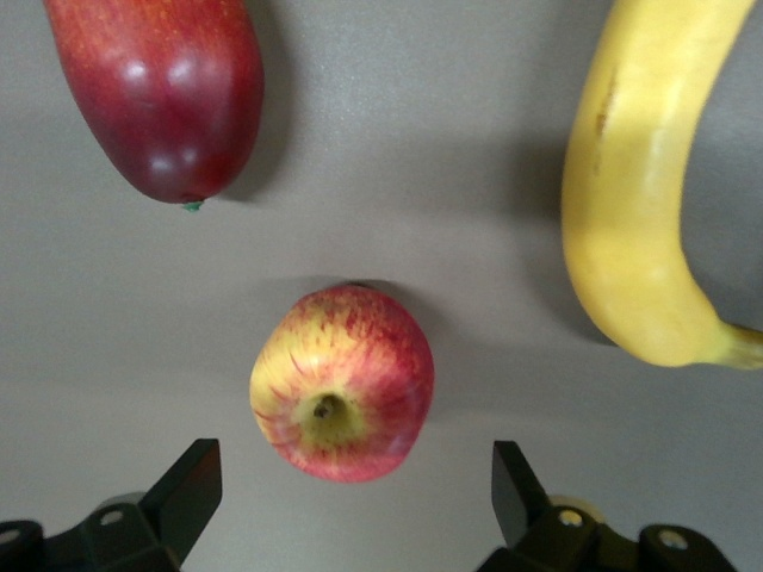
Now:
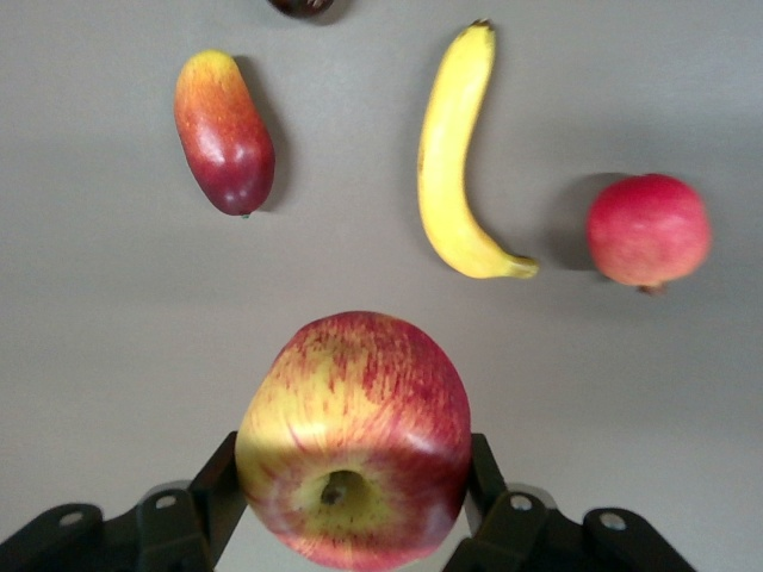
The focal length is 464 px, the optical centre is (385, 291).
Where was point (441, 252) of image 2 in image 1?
[600, 312]
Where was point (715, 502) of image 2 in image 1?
out of view
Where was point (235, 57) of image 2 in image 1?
out of view
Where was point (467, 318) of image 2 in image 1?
[603, 426]
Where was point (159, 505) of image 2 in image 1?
on the gripper
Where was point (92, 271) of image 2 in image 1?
out of view
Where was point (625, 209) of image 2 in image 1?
out of view
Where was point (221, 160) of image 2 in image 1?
[136, 69]
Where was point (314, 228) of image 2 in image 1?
[330, 240]
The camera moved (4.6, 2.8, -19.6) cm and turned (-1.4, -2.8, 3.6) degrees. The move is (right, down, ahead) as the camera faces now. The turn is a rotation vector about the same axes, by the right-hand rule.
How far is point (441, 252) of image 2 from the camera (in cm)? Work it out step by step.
In image 1: (600, 312)
Lens distortion: small
Corrected for the turn = (600, 312) rotated by (1.4, 2.8, -3.6) degrees = (629, 286)
Parallax in x = 629 - 441 = 188 px
Pixels from centre = 629 - 385 = 244 px
Depth = (focal length · move right - pixels from centre · move ahead) / parallax = (464 · 4.6 - 244 · (-19.6)) / 188 = (2134.4 - (-4782.4)) / 188 = 6916.8 / 188 = 36.8 cm
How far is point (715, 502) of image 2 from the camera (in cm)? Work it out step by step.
In image 1: out of view, so can't triangulate
Depth ≈ 43.9 cm
